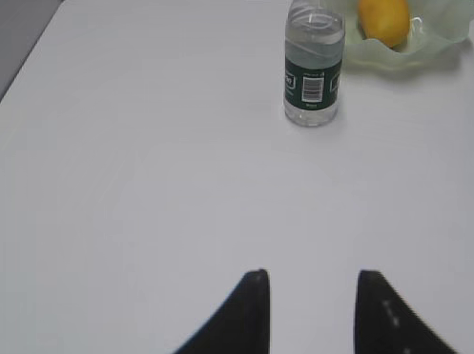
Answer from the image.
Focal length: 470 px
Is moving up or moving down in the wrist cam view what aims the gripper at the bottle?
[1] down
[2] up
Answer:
[2] up
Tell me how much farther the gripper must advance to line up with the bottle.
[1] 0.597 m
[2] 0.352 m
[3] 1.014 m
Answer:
[2] 0.352 m
